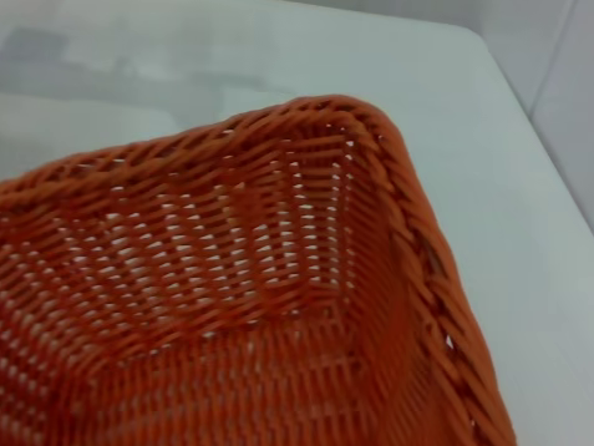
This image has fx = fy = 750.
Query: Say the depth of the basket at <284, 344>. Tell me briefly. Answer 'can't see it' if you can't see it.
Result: Relative to the camera, the basket at <284, 344> sits at a depth of 16.5 in.
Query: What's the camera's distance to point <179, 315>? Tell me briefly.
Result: From the viewpoint of this photo, point <179, 315> is 16.2 in away.
